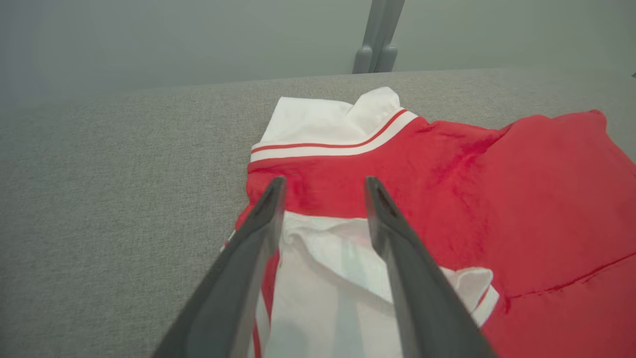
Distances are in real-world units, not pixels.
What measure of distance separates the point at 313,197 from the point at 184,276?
0.339 feet

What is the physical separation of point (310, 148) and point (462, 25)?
0.591m

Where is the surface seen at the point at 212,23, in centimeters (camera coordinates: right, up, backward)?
(-20.2, 28.2, -45.4)

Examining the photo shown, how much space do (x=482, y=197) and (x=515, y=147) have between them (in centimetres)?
7.0

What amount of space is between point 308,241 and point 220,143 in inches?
4.96

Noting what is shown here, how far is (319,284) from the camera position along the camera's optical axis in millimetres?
153

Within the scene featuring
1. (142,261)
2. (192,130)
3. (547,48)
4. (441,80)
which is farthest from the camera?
(547,48)

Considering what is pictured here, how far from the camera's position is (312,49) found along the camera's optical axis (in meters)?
0.540

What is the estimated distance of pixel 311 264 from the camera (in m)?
0.157

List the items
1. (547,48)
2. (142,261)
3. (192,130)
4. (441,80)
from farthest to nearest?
(547,48) → (441,80) → (192,130) → (142,261)

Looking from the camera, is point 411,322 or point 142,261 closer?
point 411,322

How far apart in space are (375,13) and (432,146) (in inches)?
16.84

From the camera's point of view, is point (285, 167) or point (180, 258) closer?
point (180, 258)

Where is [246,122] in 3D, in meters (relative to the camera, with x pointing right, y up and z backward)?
(-0.072, 0.048, -0.240)

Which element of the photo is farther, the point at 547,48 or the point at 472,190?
the point at 547,48

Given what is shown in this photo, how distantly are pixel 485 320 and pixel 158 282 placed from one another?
216mm

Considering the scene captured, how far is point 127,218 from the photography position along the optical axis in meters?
0.175

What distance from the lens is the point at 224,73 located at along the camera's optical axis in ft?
1.790

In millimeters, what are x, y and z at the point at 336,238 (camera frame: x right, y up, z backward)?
(12, -46, -160)

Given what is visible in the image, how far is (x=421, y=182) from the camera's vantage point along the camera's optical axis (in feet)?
0.650

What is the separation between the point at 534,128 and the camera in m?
0.241

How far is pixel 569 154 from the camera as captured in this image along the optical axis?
0.243 m

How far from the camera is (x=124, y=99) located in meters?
0.254
